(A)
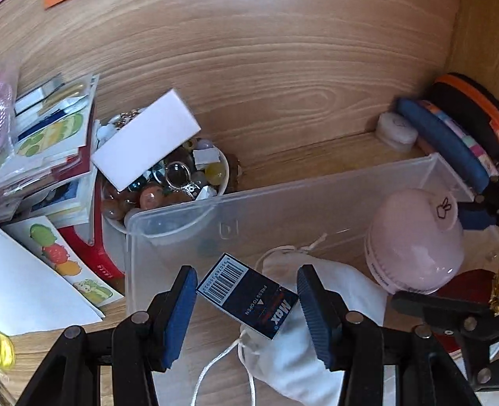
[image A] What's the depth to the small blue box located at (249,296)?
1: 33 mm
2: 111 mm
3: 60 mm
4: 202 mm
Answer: 2
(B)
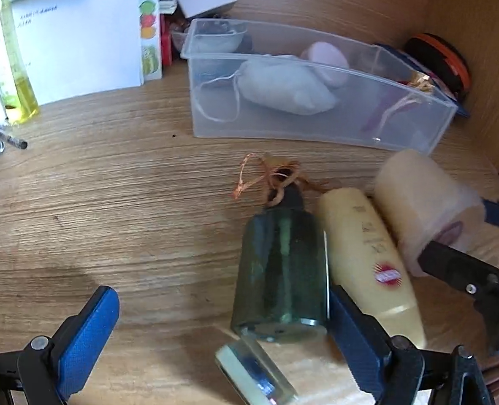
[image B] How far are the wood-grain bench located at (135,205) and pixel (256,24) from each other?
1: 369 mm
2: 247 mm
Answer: 2
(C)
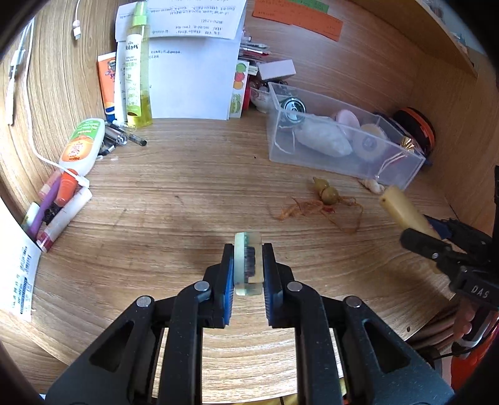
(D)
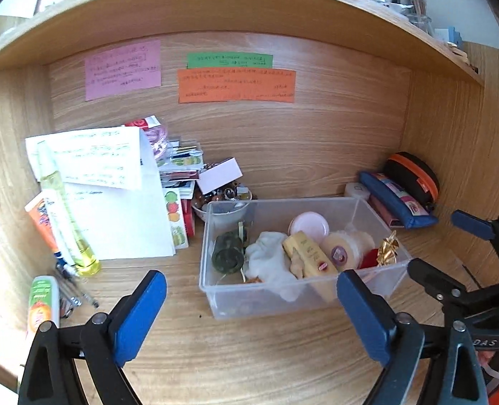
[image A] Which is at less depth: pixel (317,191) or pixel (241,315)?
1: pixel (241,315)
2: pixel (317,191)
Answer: 1
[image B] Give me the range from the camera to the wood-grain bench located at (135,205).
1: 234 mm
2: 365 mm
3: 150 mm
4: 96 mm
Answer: 3
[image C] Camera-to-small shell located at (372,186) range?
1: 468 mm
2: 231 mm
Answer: 2
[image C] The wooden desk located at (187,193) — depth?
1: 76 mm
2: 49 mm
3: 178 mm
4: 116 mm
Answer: 3
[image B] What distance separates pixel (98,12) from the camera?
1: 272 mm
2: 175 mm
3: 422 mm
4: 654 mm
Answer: 2
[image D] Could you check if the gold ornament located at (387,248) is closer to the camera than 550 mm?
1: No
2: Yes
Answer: 2
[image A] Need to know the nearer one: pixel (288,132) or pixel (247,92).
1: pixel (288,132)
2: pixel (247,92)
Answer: 2
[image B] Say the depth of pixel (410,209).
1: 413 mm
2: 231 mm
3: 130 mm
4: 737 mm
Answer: 3
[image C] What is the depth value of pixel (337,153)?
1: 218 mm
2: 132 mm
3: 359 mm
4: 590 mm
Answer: 1
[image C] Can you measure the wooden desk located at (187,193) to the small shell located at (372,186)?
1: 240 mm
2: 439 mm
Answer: 1
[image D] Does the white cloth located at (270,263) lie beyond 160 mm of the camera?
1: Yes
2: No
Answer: 1
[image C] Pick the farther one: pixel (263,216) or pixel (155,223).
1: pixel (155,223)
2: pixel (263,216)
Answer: 2
